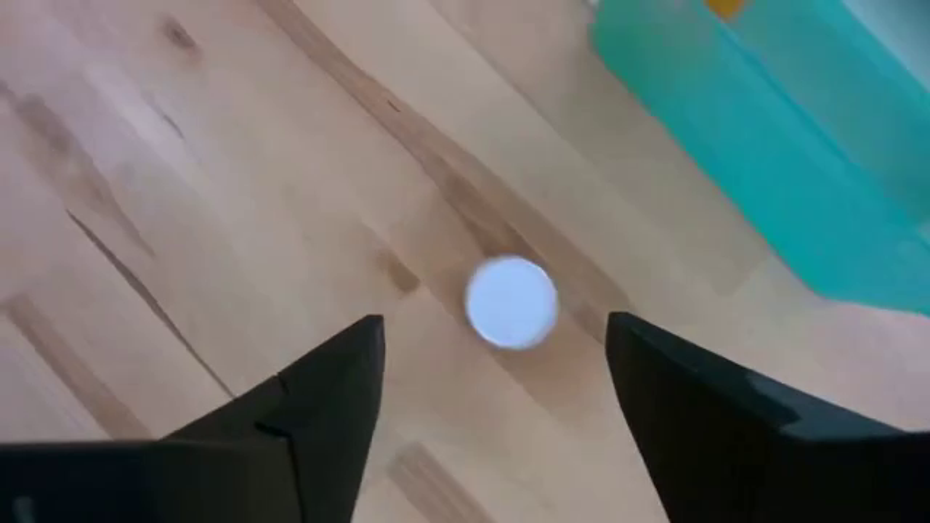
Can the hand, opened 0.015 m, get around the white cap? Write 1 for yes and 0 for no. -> 0
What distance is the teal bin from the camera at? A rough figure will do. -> Close to 0.14 m.
